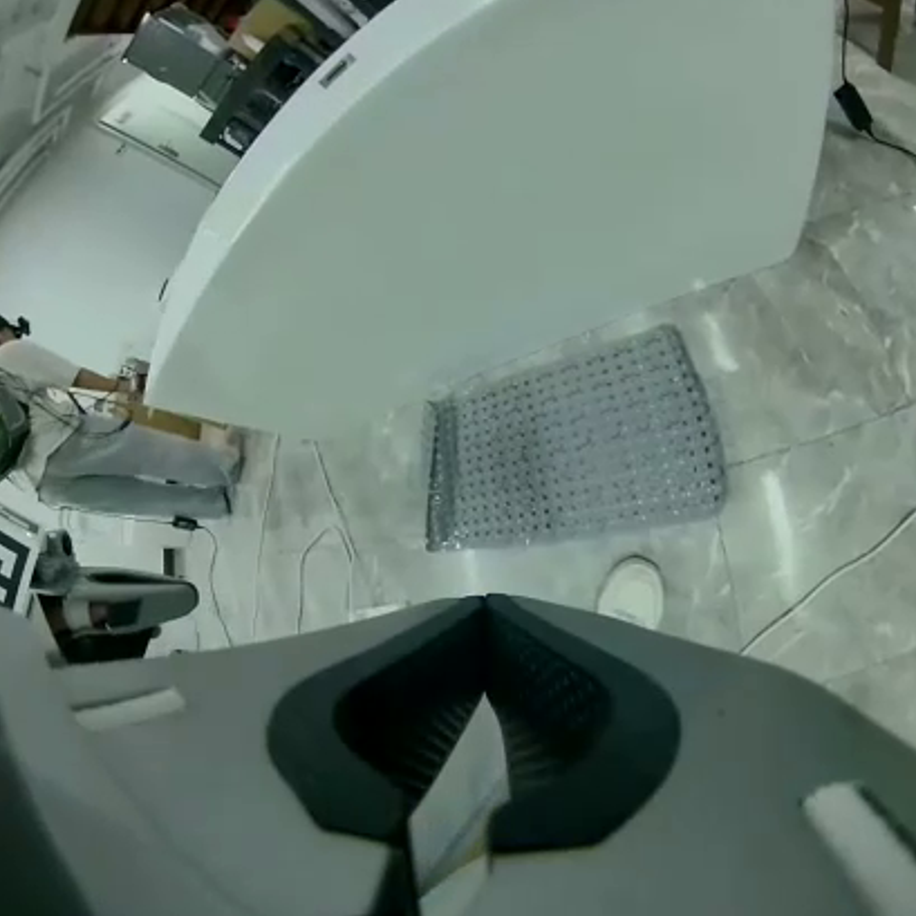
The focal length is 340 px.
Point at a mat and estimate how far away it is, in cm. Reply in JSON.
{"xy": [576, 435], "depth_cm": 64.4}
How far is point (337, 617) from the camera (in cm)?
88.8
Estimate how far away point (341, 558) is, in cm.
91.9
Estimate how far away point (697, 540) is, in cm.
50.5
